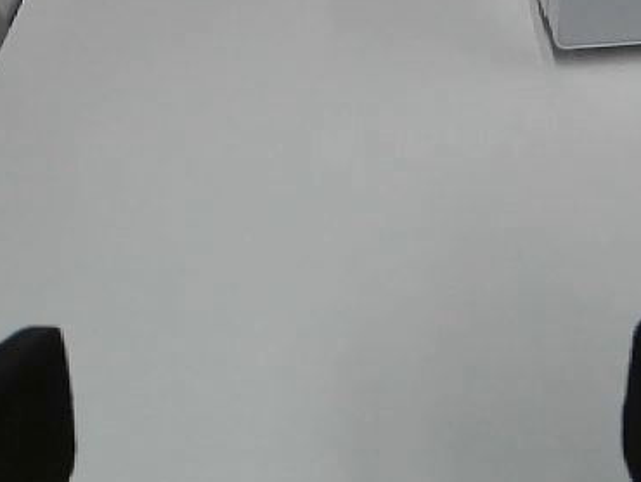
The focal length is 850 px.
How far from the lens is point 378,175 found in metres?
0.467

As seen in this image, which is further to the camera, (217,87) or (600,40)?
(217,87)

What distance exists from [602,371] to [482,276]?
7.1 cm

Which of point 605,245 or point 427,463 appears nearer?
point 427,463

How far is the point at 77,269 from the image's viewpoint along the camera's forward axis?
1.494ft

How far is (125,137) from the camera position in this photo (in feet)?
1.683

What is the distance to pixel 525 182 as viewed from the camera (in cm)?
45.0

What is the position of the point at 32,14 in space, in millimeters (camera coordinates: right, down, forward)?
(-204, -160, 603)

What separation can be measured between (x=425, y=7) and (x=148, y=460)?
0.330 metres

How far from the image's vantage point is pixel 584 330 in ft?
1.292

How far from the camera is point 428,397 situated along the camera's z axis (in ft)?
1.263

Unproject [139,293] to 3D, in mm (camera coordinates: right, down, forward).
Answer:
(-91, 26, 440)

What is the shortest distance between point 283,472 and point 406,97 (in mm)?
232

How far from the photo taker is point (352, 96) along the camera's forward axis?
50.9 centimetres

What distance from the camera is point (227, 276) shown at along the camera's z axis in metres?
0.440

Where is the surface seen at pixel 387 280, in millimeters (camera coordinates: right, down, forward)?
(33, 19, 425)

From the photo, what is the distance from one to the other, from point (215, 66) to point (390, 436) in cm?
27.3

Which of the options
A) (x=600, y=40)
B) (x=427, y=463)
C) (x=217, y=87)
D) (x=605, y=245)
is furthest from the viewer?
(x=217, y=87)

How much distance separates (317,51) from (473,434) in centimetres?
27.0

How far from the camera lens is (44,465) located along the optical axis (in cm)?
11.4

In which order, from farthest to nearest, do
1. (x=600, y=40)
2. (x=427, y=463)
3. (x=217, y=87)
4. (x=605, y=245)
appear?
(x=217, y=87) → (x=600, y=40) → (x=605, y=245) → (x=427, y=463)

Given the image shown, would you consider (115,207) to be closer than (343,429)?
No
